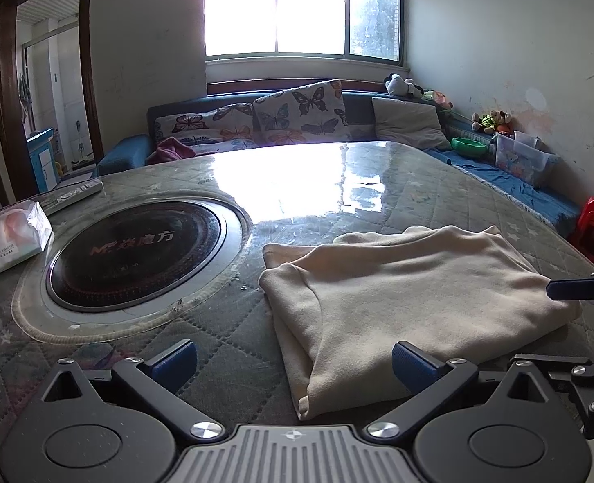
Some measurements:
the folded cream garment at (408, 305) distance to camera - 0.209 meters
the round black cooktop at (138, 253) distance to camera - 0.309 meters
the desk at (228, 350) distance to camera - 0.197 meters
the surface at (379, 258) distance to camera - 0.259 meters
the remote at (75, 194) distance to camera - 0.442 meters
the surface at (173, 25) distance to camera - 1.495 meters
